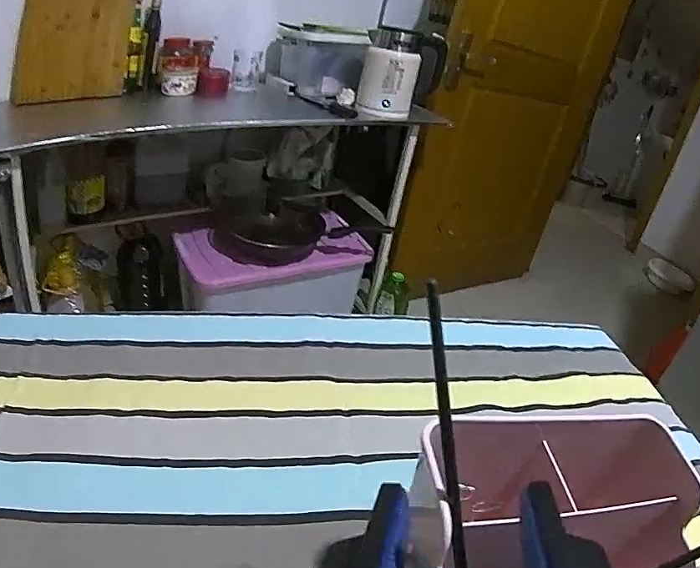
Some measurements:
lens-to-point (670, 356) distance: 1.58 meters.
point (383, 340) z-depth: 0.52 meters.
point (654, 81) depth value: 3.34 meters.
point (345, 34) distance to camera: 1.31 meters.
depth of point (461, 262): 1.94 meters.
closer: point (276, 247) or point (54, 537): Point (54, 537).
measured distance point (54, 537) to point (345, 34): 1.35 meters.
